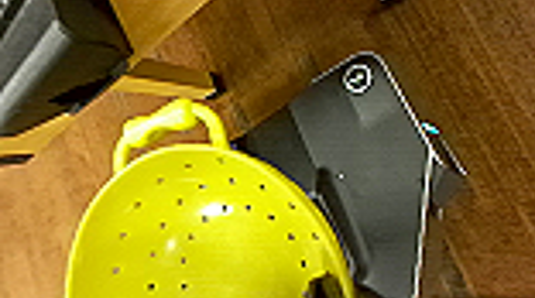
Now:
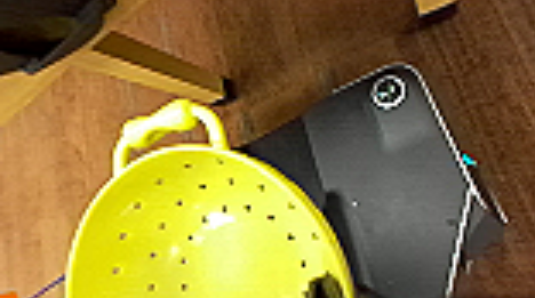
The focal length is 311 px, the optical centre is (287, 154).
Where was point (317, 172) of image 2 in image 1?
[307, 152]
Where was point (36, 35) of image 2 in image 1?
[82, 90]
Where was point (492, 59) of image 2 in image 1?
[448, 31]
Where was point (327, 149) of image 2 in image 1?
[313, 132]
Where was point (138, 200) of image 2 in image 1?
moved
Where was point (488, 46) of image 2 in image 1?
[444, 19]
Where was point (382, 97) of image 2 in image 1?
[353, 83]
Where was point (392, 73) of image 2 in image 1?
[357, 62]
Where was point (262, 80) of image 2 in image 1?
[247, 71]
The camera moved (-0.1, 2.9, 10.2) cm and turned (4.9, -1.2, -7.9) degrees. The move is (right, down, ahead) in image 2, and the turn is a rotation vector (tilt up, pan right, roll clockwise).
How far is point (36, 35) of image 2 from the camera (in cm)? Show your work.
In image 1: (82, 90)
Lens distortion: small
With the camera's turn undone = (82, 90) rotated by (-4.9, 1.2, 7.9) degrees = (103, 92)
Disparity in x = 103 - 36 = 67 px
Pixels from centre = 103 - 287 = -184 px
Depth = (focal length × move right - pixels from centre × move ahead) / disparity = (311 × (-0.1) - (-184) × 10.2) / 67 = (-31.1 - (-1876.8)) / 67 = 1845.7 / 67 = 27.5 cm
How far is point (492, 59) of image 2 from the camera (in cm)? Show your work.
In image 1: (448, 31)
Lens distortion: small
With the camera's turn undone = (448, 31) rotated by (-4.9, 1.2, 7.9) degrees = (465, 83)
Disparity in x = 465 - 492 = -27 px
Pixels from centre = 465 - 287 = 178 px
Depth = (focal length × move right - pixels from centre × move ahead) / disparity = (311 × (-0.1) - 178 × 10.2) / (-27) = (-31.1 - 1815.6) / (-27) = -1846.7 / (-27) = 68.4 cm
